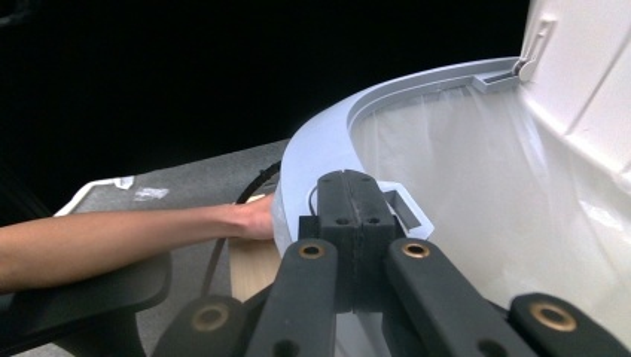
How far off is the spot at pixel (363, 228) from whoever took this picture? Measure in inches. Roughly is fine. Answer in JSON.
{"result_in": 3}
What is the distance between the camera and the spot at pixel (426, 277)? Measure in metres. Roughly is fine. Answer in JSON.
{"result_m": 0.06}
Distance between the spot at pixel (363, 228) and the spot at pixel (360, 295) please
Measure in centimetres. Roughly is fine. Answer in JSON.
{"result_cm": 2}
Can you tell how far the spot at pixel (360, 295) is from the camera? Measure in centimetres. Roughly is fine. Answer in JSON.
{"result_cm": 9}
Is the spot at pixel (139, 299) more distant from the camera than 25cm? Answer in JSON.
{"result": true}
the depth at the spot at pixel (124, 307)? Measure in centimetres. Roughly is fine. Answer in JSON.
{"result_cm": 36}
